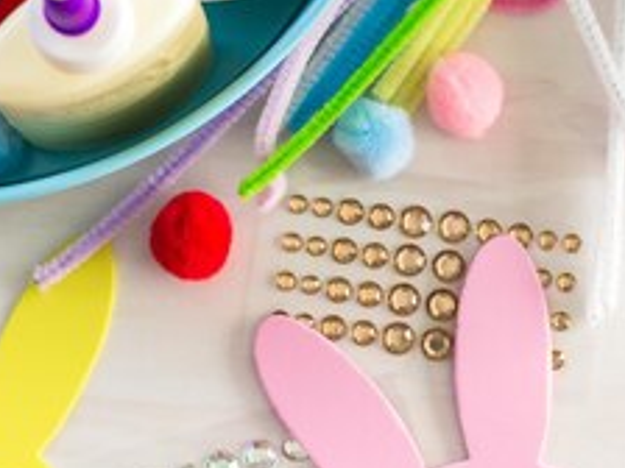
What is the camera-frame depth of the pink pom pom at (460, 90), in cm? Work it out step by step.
Edges: (465, 51), (466, 140)
Real size parallel to the image plane ≈ 3.5 cm
Size in the image = √((466 − 465)² + (140 − 51)²) = 89 px
Focal length ≈ 1620 px
Depth = focal length × real size / size in the image = 1620 × 3.5 / 89 = 63.7 cm
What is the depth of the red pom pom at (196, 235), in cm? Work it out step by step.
Edges: (191, 189), (191, 282)
Real size parallel to the image plane ≈ 3.6 cm
Size in the image = 282 − 189 = 93 px
Depth = focal length × real size / size in the image = 1620 × 3.6 / 93 = 62.7 cm
